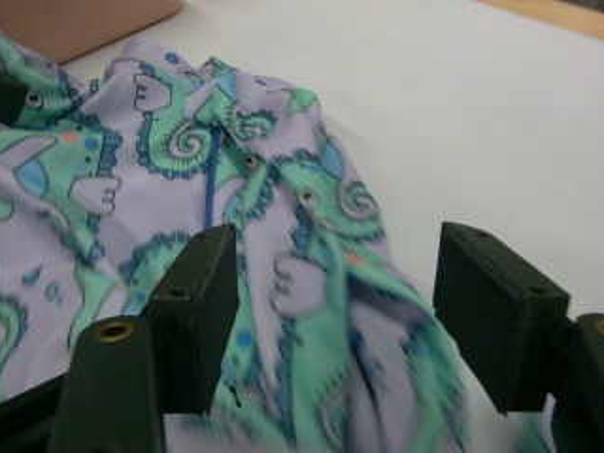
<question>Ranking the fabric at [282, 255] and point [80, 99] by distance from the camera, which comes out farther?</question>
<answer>point [80, 99]</answer>
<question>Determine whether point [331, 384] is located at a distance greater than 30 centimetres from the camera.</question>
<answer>no</answer>
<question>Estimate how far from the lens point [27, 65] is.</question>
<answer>around 20.1 centimetres</answer>
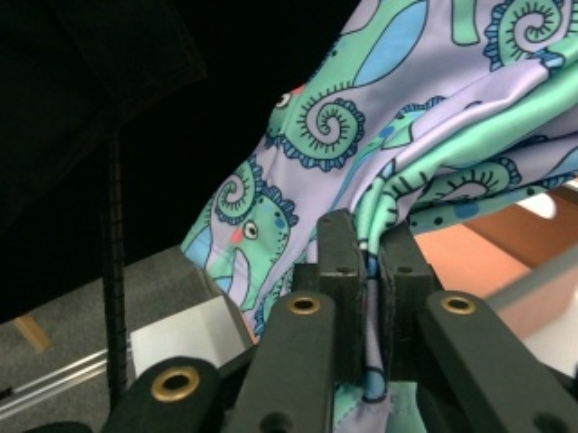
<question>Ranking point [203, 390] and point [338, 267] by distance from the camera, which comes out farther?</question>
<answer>point [338, 267]</answer>
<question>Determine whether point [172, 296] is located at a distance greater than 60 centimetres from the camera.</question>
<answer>yes</answer>
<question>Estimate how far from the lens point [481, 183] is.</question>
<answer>around 9.7 centimetres</answer>
